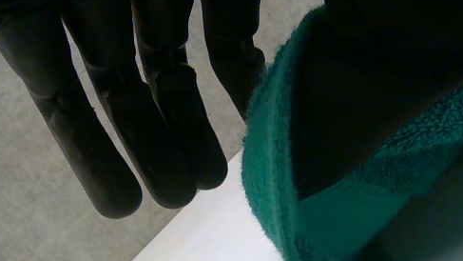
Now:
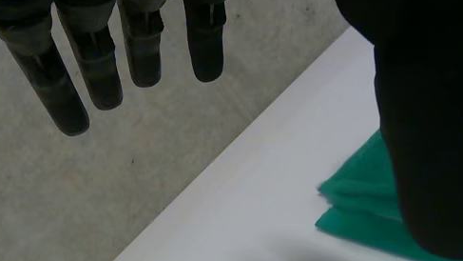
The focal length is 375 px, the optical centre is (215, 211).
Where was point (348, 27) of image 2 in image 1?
hidden
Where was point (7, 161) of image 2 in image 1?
[36, 162]
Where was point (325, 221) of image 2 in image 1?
moved
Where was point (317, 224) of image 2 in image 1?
moved
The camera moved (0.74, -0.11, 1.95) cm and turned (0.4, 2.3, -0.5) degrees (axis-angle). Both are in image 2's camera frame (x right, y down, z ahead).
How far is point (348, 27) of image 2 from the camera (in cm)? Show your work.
In image 1: hidden, so can't triangulate
Depth: about 70.4 cm
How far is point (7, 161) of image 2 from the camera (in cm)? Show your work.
In image 1: (36, 162)
Lens distortion: small
With the camera's turn undone = (36, 162) rotated by (-0.4, -2.3, 0.5) degrees = (18, 162)
Shift in x = 18 - 7 = 11 px
Pixels from centre = 18 - 215 = -197 px
Depth = (focal length * move right - pixels from centre * move ahead) / shift = (375 * 0.74 - (-197) * 1.95) / 11 = (277.5 - (-384.15)) / 11 = 661.65 / 11 = 60.1 cm
